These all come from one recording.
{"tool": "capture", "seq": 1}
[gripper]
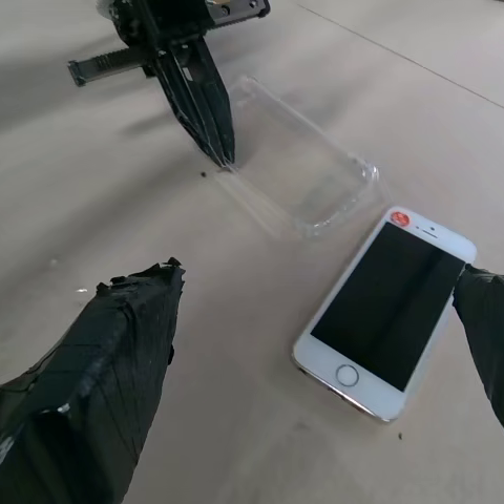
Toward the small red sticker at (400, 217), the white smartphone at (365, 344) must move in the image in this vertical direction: up.
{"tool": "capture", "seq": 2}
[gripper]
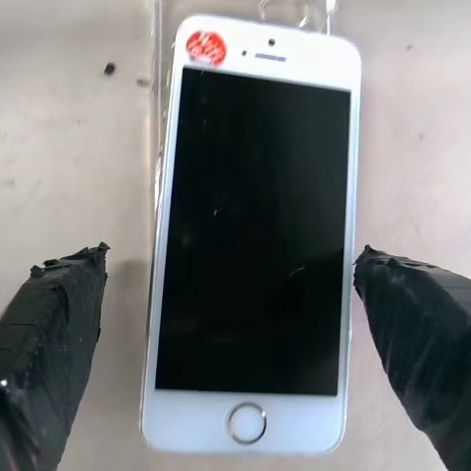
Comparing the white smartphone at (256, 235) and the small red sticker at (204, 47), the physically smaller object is the small red sticker.
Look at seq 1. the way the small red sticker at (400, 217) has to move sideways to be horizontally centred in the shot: left.
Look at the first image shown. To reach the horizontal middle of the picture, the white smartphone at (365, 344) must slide left.
